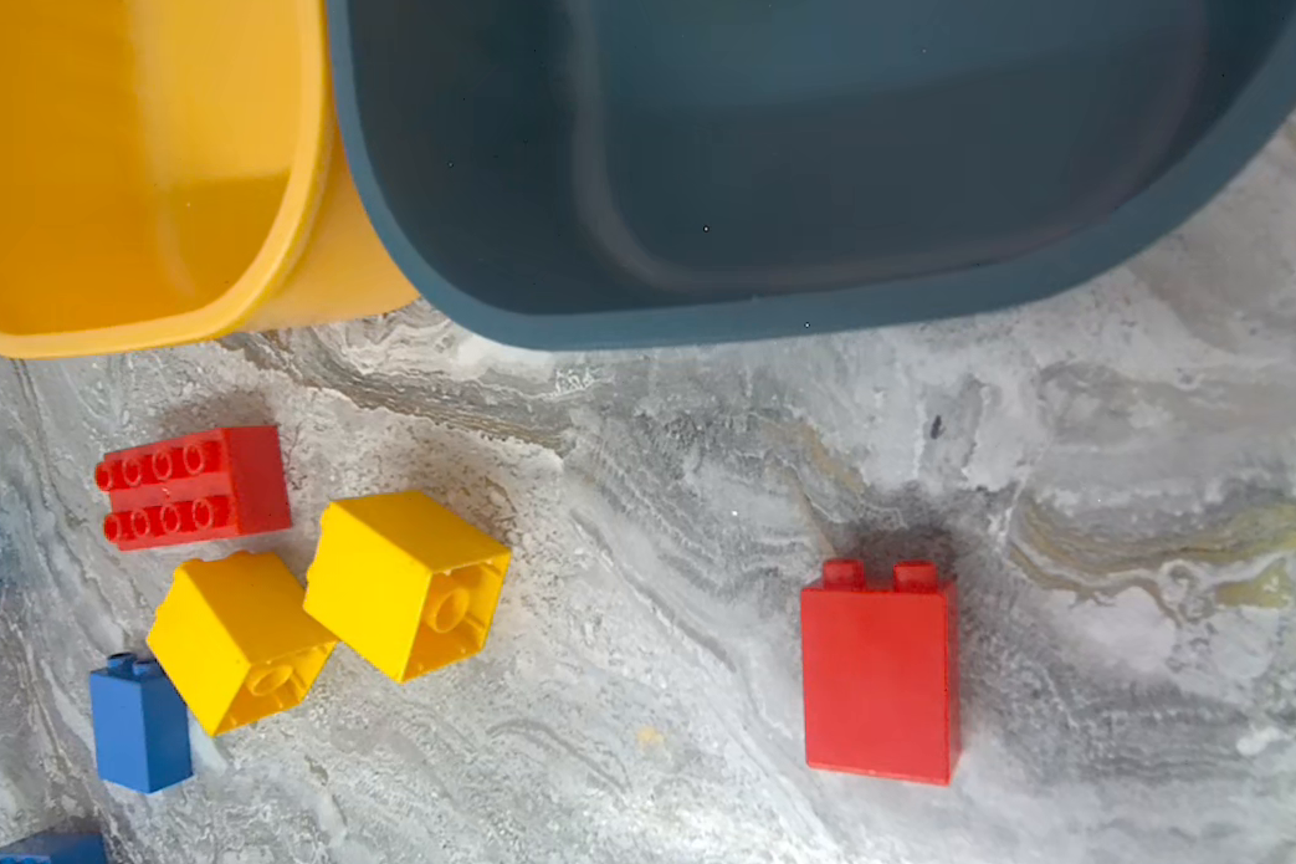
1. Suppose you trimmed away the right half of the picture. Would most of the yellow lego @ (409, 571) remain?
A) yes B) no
A
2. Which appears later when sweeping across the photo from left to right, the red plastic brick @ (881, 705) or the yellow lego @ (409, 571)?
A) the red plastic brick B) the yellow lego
A
